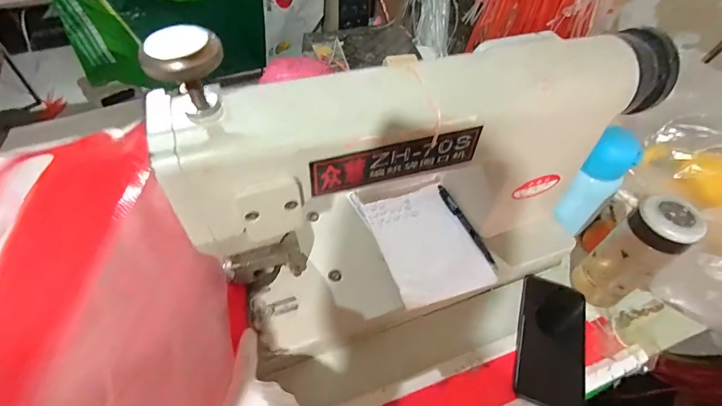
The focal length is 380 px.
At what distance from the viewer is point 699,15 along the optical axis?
0.701 m

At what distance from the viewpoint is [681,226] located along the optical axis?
0.401 metres

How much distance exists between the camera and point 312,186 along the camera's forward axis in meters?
0.330

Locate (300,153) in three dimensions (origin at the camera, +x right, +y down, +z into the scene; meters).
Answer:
(-0.048, -0.039, 0.297)

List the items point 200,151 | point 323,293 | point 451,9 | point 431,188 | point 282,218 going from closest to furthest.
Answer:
point 200,151 < point 282,218 < point 323,293 < point 431,188 < point 451,9

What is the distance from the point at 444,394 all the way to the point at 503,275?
16.8 cm

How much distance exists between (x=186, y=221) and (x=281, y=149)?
103mm

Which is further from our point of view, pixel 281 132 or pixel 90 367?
pixel 90 367

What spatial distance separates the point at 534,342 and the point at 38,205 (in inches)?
27.41

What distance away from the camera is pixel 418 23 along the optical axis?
59.47 inches

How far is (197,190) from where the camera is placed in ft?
0.936

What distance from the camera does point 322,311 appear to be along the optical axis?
44.7 cm

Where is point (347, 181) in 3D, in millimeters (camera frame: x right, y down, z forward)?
(-12, -19, 341)

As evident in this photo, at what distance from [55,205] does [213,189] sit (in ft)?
0.767

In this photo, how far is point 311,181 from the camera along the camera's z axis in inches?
12.79

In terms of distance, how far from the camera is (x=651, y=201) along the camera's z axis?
418 mm

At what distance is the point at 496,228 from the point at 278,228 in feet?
0.993

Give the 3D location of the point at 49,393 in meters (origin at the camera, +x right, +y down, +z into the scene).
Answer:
(-0.279, 0.170, 0.337)

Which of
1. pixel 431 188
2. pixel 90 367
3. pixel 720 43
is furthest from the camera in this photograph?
pixel 720 43

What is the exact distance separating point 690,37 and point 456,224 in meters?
0.638

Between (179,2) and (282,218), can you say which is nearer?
(282,218)

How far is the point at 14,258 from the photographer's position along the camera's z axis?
13.72 inches

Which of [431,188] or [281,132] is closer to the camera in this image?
[281,132]
